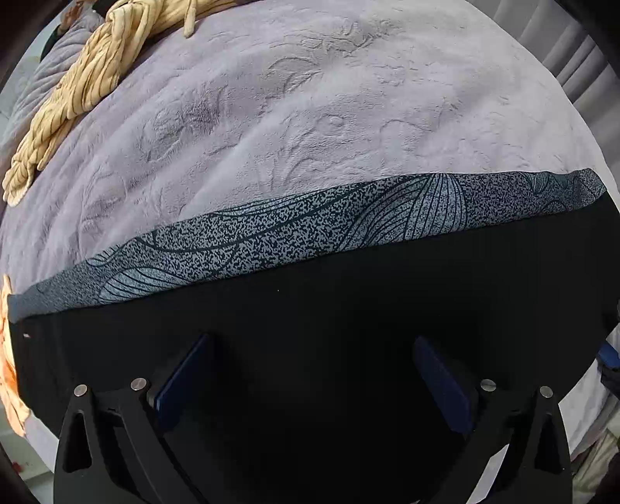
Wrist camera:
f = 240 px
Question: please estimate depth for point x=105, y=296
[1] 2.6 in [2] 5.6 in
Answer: 2

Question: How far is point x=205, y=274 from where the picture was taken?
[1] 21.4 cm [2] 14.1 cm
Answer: 2

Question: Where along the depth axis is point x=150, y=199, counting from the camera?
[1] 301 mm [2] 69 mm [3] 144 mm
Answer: 3

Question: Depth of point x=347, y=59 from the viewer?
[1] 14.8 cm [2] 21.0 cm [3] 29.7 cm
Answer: 1

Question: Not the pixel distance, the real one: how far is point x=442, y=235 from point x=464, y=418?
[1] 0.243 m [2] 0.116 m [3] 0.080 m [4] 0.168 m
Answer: 2

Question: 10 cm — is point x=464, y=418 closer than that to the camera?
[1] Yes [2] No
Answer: 1

